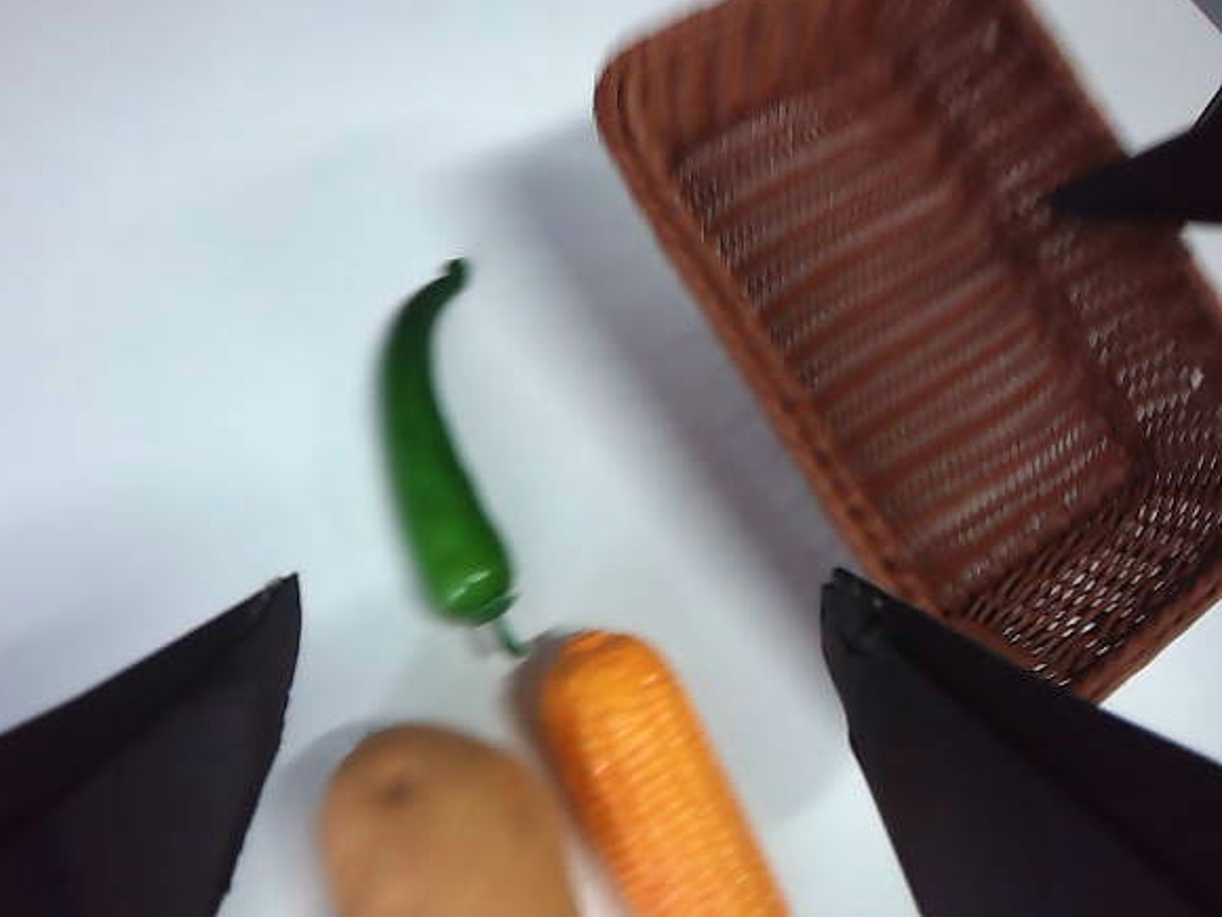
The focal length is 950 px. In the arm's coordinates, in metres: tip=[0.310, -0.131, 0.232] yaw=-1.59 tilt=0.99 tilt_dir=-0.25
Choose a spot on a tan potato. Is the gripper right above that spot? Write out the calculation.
Tan potato: pixel (437, 827)
Spot straight below the gripper: (375, 818)
Offset right in the image: about 0.015 m
Offset up in the image: about -0.002 m
Image right, in the arm's axes = (cos(yaw), sin(yaw)) = (cos(-1.59), sin(-1.59)) = (-0.019, -1.000)
Image up, in the arm's axes = (-sin(yaw), cos(yaw)) = (1.000, -0.019)
Move = offset right * image right + offset up * image up = 0.015 * (-0.019, -1.000) + (-0.002) * (1.000, -0.019) = (-0.002, -0.015) m
New position = tip + move = (0.310, -0.131) + (-0.002, -0.015) = (0.308, -0.146) m
Distance to move = sqrt((-0.002)^2 + (-0.015)^2) = 0.015 m
Lined up (within 0.02 m)? 0.015 < 0.02, so yes
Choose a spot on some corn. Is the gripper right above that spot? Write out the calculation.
Corn: pixel (616, 722)
Spot straight below the gripper: (375, 818)
Offset right in the image: about 0.071 m
Offset up in the image: about 0.033 m
Image right, in the arm's axes = (cos(yaw), sin(yaw)) = (cos(-1.59), sin(-1.59)) = (-0.019, -1.000)
Image up, in the arm's axes = (-sin(yaw), cos(yaw)) = (1.000, -0.019)
Move = offset right * image right + offset up * image up = 0.071 * (-0.019, -1.000) + 0.033 * (1.000, -0.019) = (0.032, -0.072) m
New position = tip + move = (0.310, -0.131) + (0.032, -0.072) = (0.342, -0.203) m
Distance to move = sqrt(0.032^2 + (-0.072)^2) = 0.079 m
Lined up (within 0.02 m)? 0.079 >= 0.02, so no
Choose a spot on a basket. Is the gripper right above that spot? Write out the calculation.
Basket: pixel (984, 369)
Spot straight below the gripper: (375, 818)
Offset right in the image: about 0.231 m
Offset up in the image: about 0.187 m
Image right, in the arm's axes = (cos(yaw), sin(yaw)) = (cos(-1.59), sin(-1.59)) = (-0.019, -1.000)
Image up, in the arm's axes = (-sin(yaw), cos(yaw)) = (1.000, -0.019)
Move = offset right * image right + offset up * image up = 0.231 * (-0.019, -1.000) + 0.187 * (1.000, -0.019) = (0.183, -0.235) m
New position = tip + move = (0.310, -0.131) + (0.183, -0.235) = (0.493, -0.366) m
Distance to move = sqrt(0.183^2 + (-0.235)^2) = 0.298 m
Lined up (within 0.02 m)? 0.298 >= 0.02, so no
